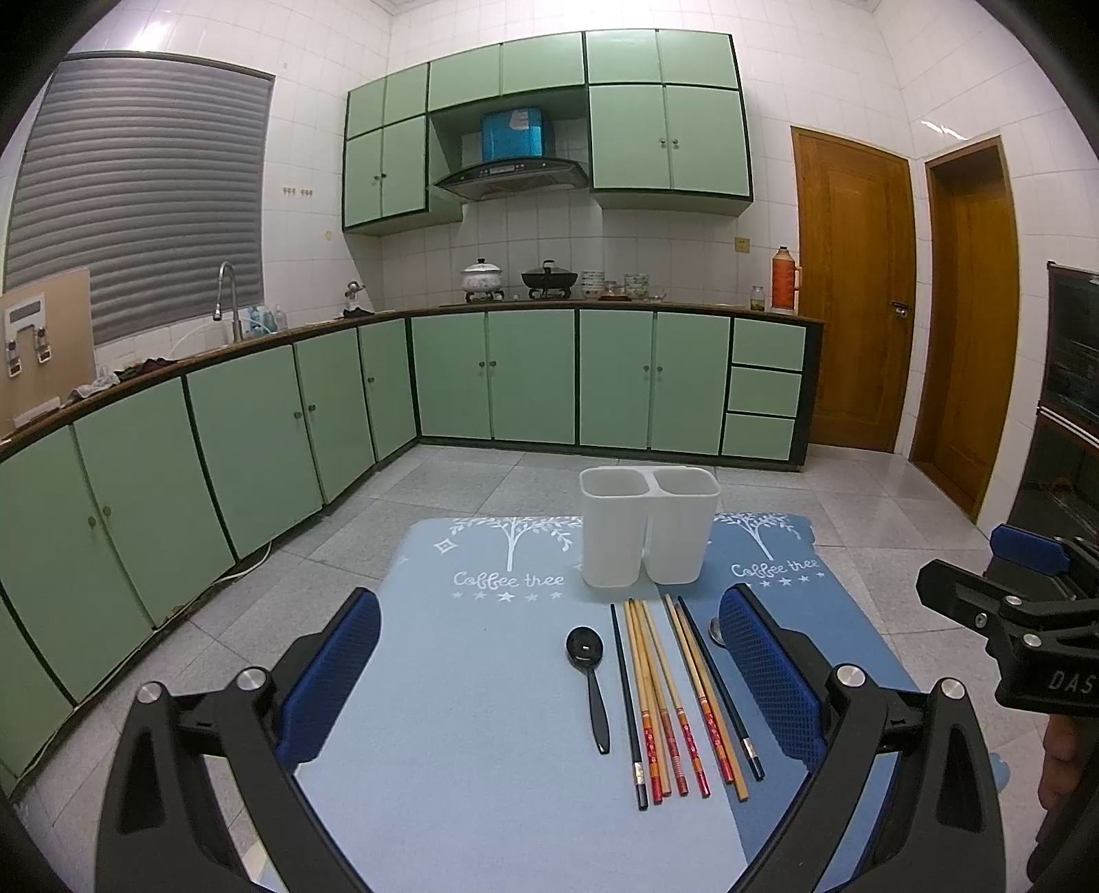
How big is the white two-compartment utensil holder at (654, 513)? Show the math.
Physical size ≈ 13.3 cm
Opposite edges: (650, 466), (650, 578)
Size in pixels = 578 - 466 = 112 px
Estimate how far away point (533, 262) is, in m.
2.360
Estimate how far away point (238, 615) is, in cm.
103.2
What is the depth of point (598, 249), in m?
2.236
